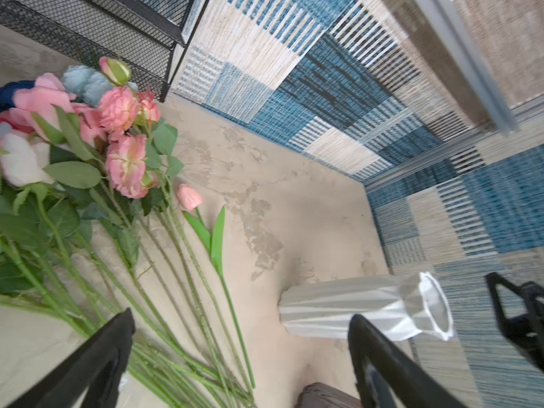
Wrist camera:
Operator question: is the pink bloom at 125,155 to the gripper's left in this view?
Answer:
yes
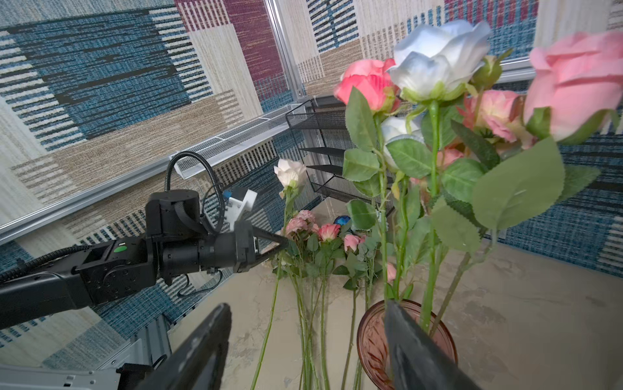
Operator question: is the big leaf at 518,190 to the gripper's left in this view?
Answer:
no
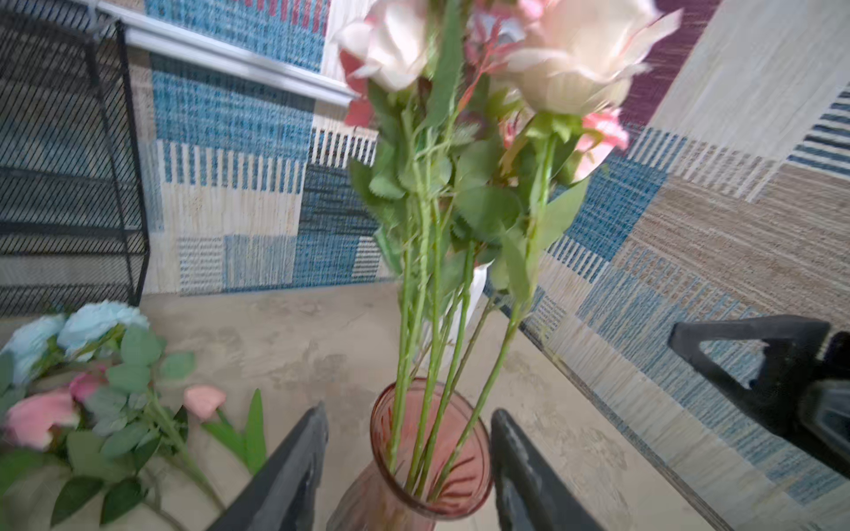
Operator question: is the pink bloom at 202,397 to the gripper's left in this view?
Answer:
yes
